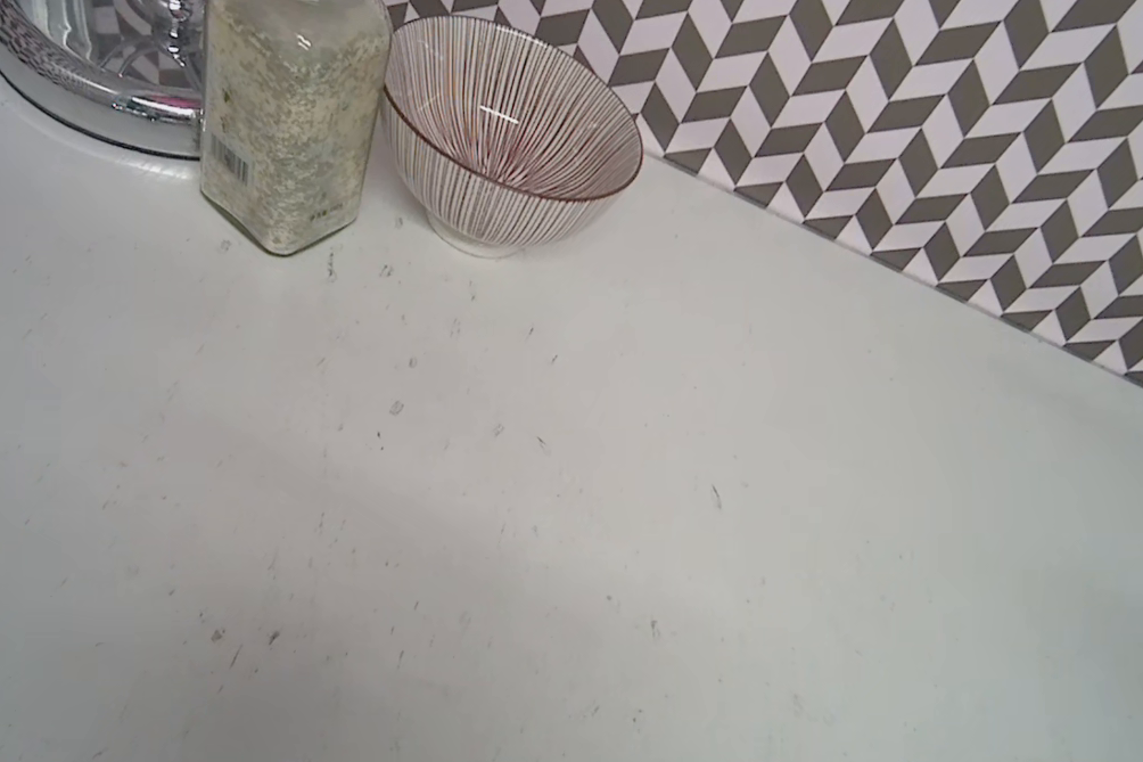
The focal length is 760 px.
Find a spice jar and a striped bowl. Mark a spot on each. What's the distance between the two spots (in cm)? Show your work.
Spice jar: at (293, 60), depth ~ 24.7 cm
Striped bowl: at (509, 138), depth ~ 36.4 cm
Offset across the image ~ 7.2 cm
Depth offset = 36.4 - 24.7 = 11.7 cm
Total distance = sqrt(offset across the image**2 + depth offset**2) = sqrt(7.2**2 + 11.7**2) = 13.7 cm
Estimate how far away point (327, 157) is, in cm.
28.0
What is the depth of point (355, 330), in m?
0.30
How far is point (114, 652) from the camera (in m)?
0.20
